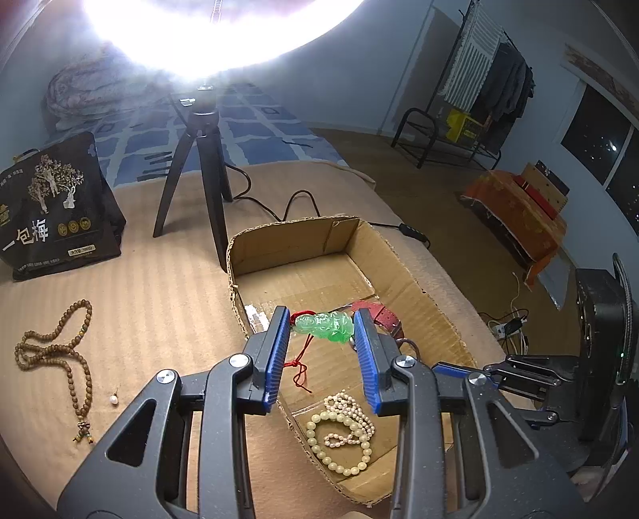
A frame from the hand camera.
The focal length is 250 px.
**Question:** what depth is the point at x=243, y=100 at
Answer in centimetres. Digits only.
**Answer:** 81.0

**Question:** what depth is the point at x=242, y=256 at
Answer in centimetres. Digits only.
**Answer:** 25.0

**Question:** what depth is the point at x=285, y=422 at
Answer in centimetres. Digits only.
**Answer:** 17.6

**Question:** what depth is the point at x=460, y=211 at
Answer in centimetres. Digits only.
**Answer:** 132.4

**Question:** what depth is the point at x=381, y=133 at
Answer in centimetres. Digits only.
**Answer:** 191.5

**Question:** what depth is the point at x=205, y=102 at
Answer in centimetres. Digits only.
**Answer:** 18.4

